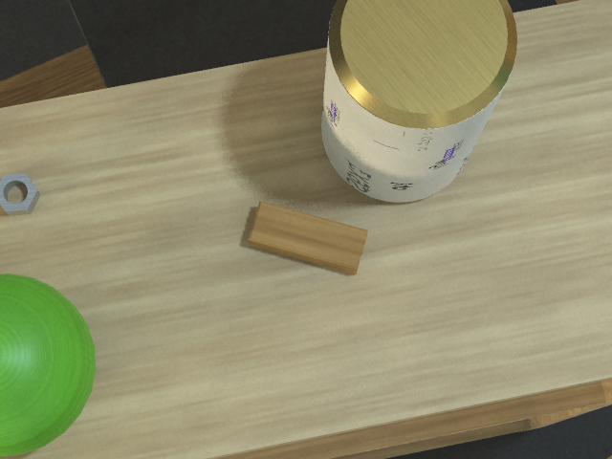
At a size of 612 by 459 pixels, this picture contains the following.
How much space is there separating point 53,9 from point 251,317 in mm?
1608

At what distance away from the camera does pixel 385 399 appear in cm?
55.9

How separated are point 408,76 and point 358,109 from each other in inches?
0.86

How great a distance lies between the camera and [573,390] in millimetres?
872

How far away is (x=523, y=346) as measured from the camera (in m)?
0.56

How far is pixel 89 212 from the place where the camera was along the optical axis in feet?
1.88

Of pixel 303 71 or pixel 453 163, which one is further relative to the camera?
pixel 303 71

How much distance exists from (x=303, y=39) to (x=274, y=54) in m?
0.03

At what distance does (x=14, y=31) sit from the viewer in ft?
6.81

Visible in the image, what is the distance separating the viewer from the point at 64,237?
0.57 metres

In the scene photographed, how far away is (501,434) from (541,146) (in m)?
0.64

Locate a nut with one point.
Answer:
[29, 200]

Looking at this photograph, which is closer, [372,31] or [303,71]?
[372,31]

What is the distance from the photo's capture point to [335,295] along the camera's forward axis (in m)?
0.57

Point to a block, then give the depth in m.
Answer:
[308,237], 0.560 m

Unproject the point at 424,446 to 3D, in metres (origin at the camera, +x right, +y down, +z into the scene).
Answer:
(0.104, 0.190, 1.173)

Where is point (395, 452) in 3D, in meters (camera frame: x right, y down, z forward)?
(0.078, 0.195, 1.172)

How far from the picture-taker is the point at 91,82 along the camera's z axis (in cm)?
125.6

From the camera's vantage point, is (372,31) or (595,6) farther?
(595,6)
